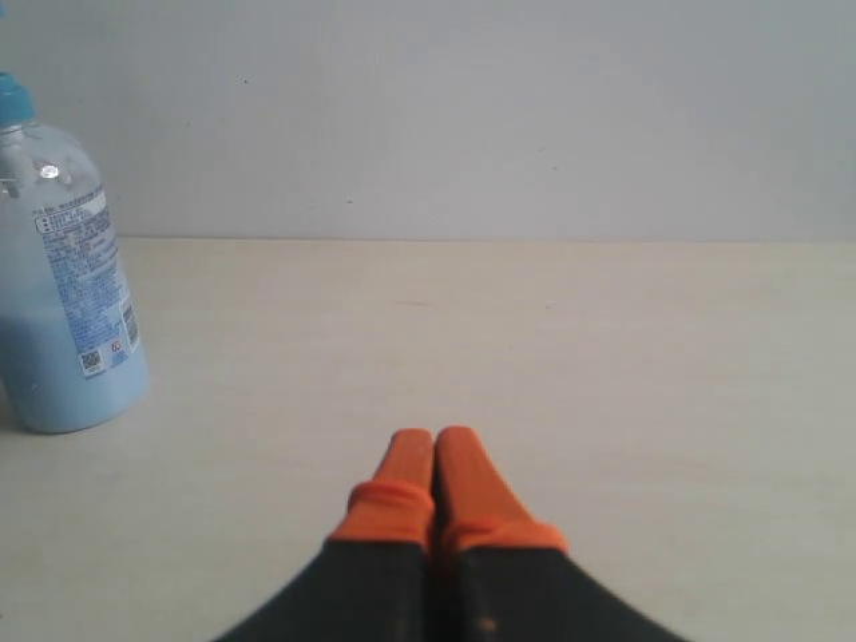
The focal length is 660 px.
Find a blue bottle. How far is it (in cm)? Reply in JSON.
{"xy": [67, 296], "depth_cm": 39.6}
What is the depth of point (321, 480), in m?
0.392
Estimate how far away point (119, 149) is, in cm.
66.9
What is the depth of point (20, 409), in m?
0.429
